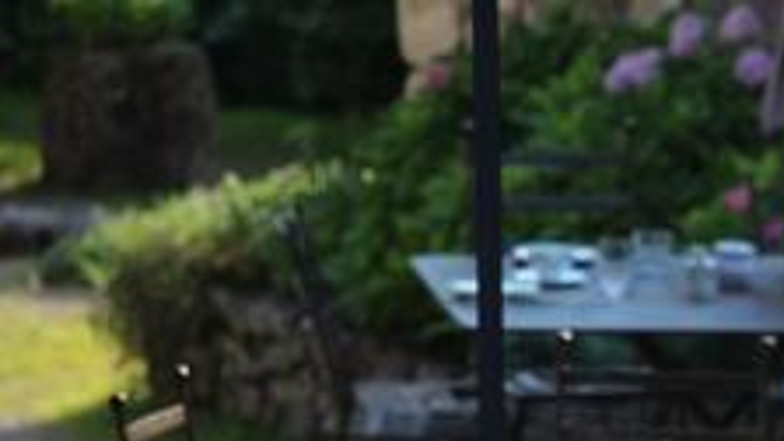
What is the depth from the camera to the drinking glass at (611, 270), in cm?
1507.9
